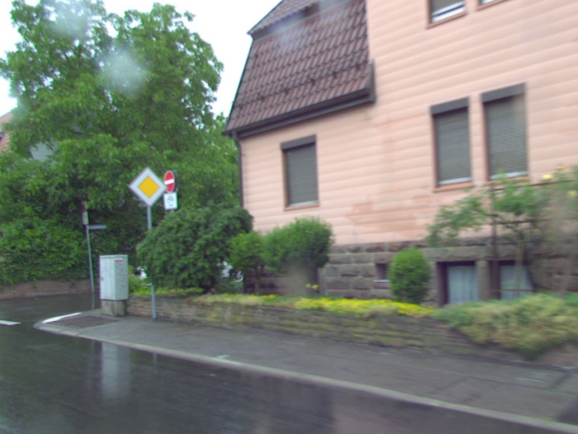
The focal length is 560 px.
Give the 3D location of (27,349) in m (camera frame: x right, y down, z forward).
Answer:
(-8.79, 4.40, 19.88)

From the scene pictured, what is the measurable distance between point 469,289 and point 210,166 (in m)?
15.0

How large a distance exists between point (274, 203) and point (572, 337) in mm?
7924

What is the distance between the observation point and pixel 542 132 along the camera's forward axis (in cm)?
813

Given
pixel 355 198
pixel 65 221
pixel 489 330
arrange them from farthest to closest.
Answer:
pixel 65 221
pixel 355 198
pixel 489 330

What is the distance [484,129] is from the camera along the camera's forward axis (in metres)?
8.87

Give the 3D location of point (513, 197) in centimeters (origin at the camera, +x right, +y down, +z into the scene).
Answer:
(302, -27, 726)

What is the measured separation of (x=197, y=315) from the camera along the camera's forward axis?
10.9 m

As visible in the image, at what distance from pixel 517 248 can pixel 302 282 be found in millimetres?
5159

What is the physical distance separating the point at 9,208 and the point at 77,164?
301 cm

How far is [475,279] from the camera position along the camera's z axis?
925cm

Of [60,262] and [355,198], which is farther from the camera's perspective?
[60,262]

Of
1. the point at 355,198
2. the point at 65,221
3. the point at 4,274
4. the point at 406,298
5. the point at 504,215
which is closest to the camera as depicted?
the point at 504,215

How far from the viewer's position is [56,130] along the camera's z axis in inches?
838

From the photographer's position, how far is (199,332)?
34.8 feet

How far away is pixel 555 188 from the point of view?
23.3 feet

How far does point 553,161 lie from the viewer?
8015 millimetres

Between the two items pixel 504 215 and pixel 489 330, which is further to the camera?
pixel 504 215

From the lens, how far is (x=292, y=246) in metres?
9.74

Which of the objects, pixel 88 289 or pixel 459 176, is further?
pixel 88 289

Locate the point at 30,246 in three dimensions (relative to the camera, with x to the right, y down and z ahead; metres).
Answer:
(-8.75, 1.04, 20.29)

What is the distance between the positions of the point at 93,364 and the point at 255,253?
1275cm

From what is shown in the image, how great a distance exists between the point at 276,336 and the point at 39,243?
546 inches
